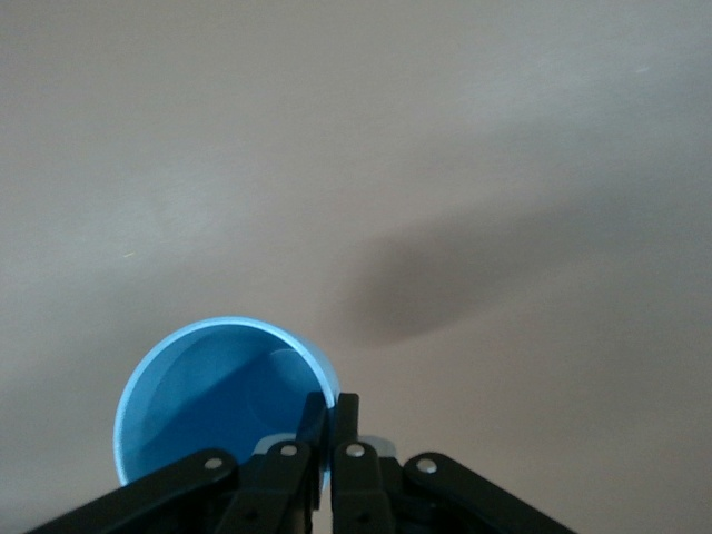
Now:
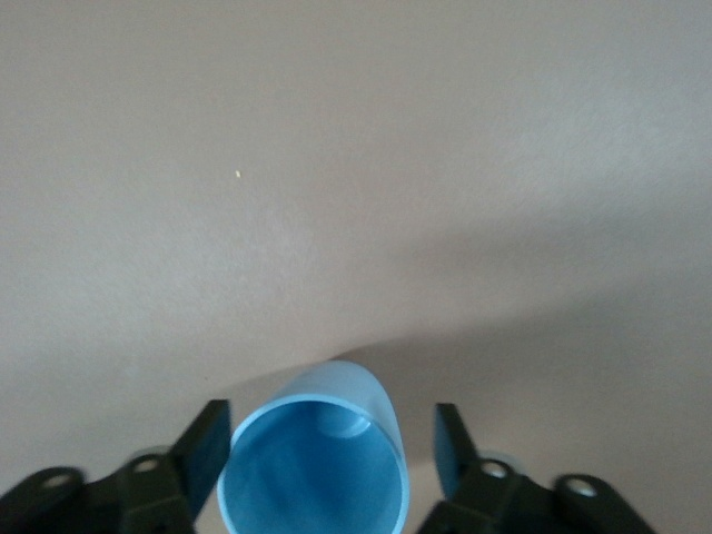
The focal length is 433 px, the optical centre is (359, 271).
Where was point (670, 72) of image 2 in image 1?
[448, 165]
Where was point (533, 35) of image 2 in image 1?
[342, 139]
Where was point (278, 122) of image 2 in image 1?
[154, 216]
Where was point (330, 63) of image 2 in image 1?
[188, 169]
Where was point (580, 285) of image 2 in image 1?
[389, 324]
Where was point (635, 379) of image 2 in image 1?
[432, 387]
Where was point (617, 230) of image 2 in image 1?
[414, 285]
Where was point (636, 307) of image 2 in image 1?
[431, 338]
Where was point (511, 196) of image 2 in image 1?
[333, 263]
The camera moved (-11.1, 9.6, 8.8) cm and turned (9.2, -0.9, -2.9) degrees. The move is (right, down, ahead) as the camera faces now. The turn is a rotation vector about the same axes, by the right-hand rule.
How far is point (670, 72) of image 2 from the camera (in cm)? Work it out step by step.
Match in image 1: (448, 165)
Lens distortion: small
Without the rotation = (448, 165) rotated by (-9.2, 0.9, 2.9) degrees = (456, 241)
Disparity in x = 456 - 670 = -214 px
Pixels from centre = 456 - 359 = 97 px
Depth = (focal length * move right - pixels from centre * move ahead) / disparity = (433 * (-11.1) - 97 * 8.8) / (-214) = (-4806.3 - 853.6) / (-214) = -5659.9 / (-214) = 26.4 cm
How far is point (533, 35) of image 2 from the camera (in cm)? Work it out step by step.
Match in image 1: (342, 139)
Lens distortion: small
Without the rotation = (342, 139) rotated by (-9.2, 0.9, 2.9) degrees = (354, 212)
Disparity in x = 354 - 533 = -179 px
Pixels from centre = 354 - 359 = -5 px
Depth = (focal length * move right - pixels from centre * move ahead) / disparity = (433 * (-11.1) - (-5) * 8.8) / (-179) = (-4806.3 - (-44)) / (-179) = -4762.3 / (-179) = 26.6 cm
